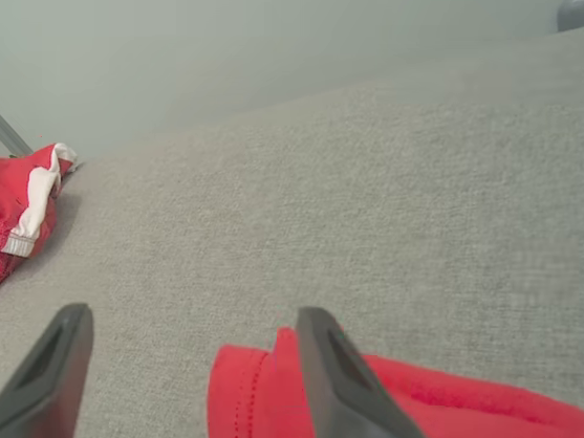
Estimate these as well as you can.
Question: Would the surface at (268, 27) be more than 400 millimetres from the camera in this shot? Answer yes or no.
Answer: yes

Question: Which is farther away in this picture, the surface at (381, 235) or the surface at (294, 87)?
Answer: the surface at (294, 87)

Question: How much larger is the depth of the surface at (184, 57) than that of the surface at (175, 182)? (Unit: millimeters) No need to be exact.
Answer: 381 millimetres

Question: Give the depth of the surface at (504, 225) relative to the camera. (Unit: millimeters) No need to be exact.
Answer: 238 millimetres

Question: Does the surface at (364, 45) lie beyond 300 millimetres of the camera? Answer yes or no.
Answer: yes

